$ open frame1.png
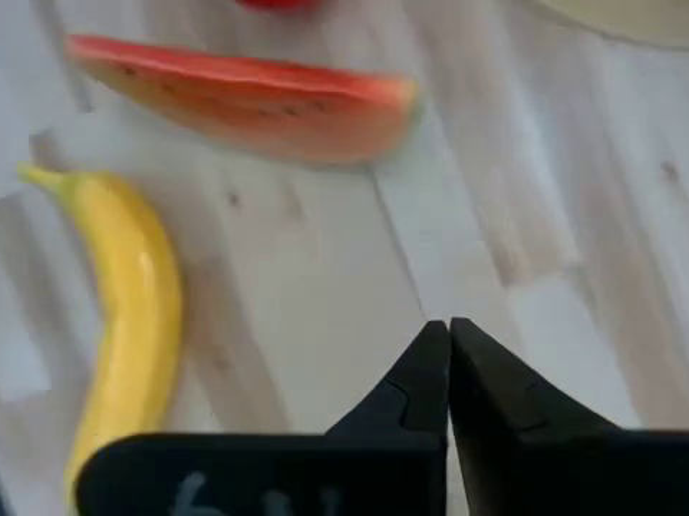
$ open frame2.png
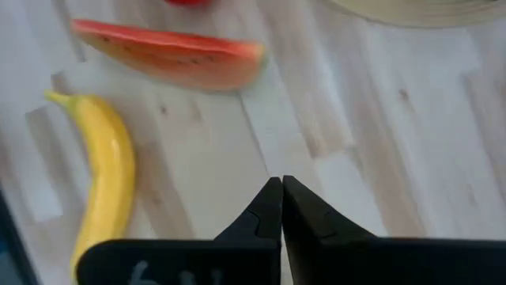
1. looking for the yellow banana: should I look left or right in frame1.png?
left
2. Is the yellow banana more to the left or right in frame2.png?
left
